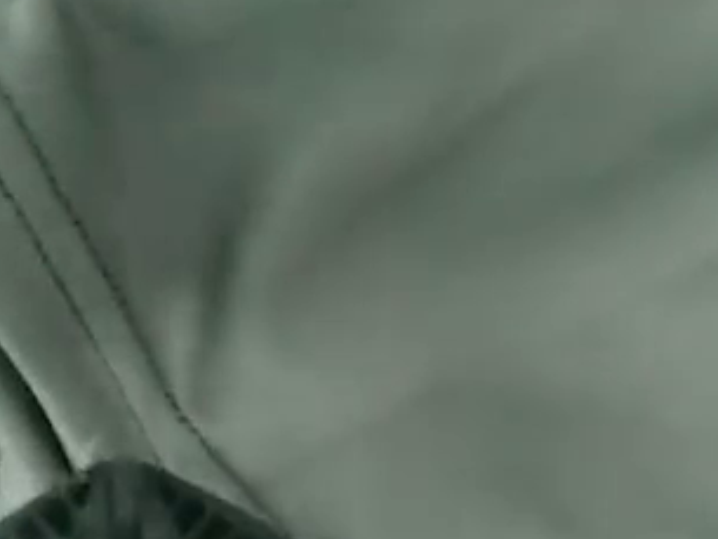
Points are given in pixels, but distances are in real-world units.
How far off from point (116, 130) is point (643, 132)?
2.75 inches

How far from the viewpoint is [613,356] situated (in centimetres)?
15.4

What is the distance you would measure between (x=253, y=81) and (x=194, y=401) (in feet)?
0.148

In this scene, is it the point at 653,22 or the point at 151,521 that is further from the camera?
the point at 653,22

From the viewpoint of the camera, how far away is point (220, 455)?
0.496 ft

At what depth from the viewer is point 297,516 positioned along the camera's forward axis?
155mm

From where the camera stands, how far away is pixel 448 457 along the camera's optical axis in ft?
0.513

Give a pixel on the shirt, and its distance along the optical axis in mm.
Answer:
[509,215], 148 mm

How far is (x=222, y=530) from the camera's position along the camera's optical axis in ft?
0.374

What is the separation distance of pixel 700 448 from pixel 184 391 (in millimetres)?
73

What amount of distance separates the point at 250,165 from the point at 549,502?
2.56 inches

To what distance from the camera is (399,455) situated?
15.6 cm

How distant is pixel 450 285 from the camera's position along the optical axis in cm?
14.9

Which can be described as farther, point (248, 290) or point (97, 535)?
point (248, 290)

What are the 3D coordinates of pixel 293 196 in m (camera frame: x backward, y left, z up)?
(-0.145, 0.009, 0.010)

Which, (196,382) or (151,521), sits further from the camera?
(196,382)

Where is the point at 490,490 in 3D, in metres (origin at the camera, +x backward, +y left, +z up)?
(-0.158, -0.019, -0.032)

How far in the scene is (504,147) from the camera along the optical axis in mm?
147
